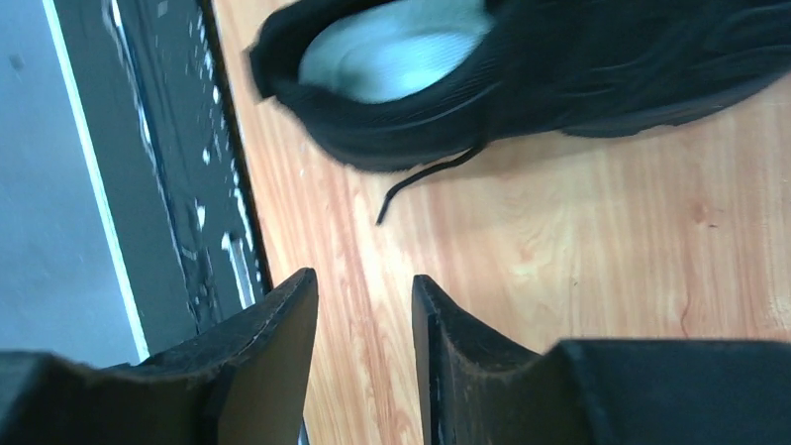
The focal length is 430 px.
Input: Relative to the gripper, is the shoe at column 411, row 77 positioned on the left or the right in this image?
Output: right
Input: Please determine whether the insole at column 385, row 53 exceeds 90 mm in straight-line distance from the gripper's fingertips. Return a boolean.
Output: true
